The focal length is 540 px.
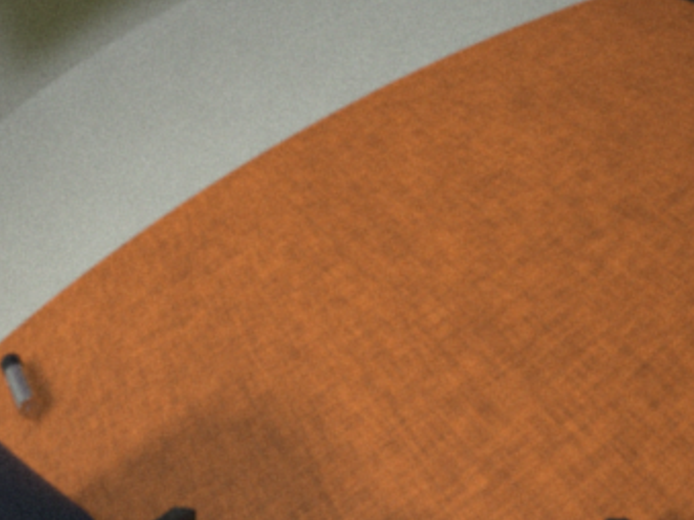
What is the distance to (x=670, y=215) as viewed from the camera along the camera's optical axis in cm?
21.2

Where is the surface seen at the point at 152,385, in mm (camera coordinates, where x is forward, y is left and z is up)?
(236, 91, -55)

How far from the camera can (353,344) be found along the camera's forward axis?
8.50 inches

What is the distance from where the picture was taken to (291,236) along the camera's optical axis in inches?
10.85

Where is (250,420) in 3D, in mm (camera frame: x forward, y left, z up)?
(206, 39, -62)

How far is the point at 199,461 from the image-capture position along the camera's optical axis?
20.0 cm

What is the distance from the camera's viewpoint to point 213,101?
219.6 centimetres

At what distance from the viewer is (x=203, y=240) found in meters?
0.299

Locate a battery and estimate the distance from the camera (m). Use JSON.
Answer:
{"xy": [21, 385], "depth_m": 0.250}

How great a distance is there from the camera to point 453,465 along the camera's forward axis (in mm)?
168

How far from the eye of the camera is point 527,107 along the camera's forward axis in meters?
0.297
